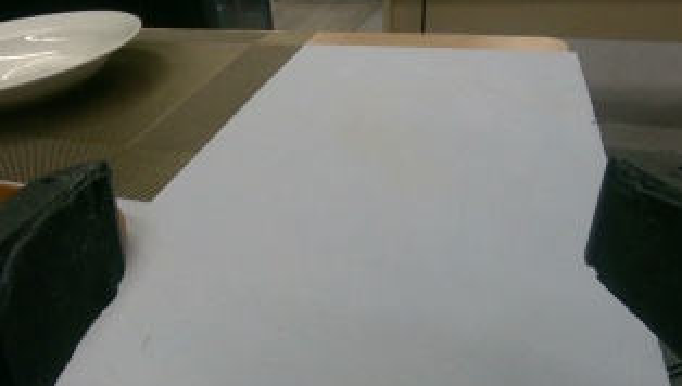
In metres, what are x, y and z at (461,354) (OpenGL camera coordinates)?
(0.042, -0.057, -0.168)

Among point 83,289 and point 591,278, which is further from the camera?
point 591,278

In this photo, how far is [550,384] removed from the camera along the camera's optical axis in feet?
0.513

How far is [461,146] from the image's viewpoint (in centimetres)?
28.0

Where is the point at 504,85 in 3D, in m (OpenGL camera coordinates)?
(0.118, 0.078, -0.345)

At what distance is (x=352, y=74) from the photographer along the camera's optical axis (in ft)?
1.253

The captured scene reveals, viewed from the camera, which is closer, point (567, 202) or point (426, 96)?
point (567, 202)

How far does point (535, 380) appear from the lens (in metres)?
0.158

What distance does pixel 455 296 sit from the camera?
0.619 ft

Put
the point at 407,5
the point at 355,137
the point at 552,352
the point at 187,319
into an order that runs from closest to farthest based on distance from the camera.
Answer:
the point at 552,352
the point at 187,319
the point at 355,137
the point at 407,5

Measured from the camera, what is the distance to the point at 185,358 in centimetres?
17.2

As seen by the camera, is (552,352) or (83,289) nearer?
(83,289)

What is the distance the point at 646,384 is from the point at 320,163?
0.593 feet

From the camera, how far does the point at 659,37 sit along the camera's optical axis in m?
1.357

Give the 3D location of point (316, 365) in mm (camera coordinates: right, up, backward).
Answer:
(-9, -61, -167)

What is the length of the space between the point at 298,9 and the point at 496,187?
309.6cm

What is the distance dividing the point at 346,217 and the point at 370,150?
2.56 inches

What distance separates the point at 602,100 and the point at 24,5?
1.948 metres

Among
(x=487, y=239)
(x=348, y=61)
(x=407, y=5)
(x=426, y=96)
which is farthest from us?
(x=407, y=5)

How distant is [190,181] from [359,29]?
8.339ft

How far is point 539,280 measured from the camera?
193 millimetres

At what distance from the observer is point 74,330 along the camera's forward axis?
0.073 m

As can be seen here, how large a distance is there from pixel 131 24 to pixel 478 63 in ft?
1.013
